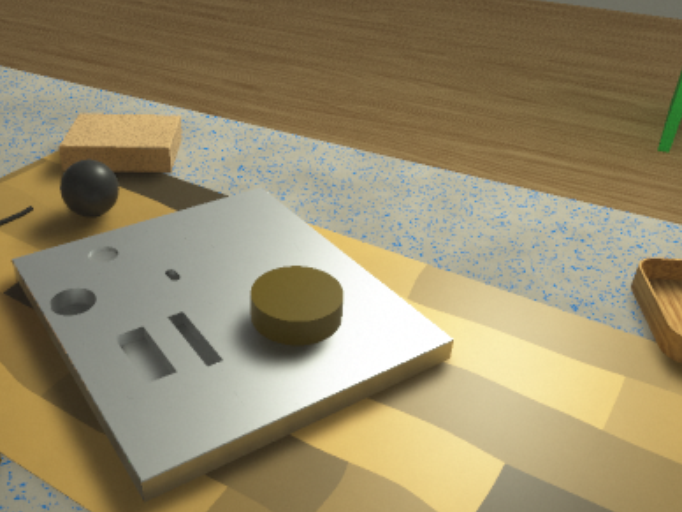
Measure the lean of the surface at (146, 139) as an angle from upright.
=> 88°.
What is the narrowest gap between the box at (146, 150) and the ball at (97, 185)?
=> 4.7 centimetres.
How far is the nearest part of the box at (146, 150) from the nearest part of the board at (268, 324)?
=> 8.2 centimetres.
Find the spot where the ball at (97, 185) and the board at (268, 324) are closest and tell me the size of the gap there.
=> 3.2 centimetres.
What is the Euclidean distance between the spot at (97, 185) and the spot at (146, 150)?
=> 8.5 centimetres.
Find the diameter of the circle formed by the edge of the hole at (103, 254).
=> 1.9 centimetres.
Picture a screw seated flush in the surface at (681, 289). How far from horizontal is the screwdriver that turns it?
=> 89°.
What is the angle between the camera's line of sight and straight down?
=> 57°.
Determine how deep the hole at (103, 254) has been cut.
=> 0.3 centimetres.
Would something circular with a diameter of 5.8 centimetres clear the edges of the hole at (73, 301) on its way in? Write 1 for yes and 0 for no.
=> 0
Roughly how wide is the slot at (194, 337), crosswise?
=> 1.0 centimetres.
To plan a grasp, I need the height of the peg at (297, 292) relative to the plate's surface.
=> 1.7 centimetres.
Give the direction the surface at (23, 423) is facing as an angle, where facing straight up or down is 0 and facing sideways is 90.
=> 0°.
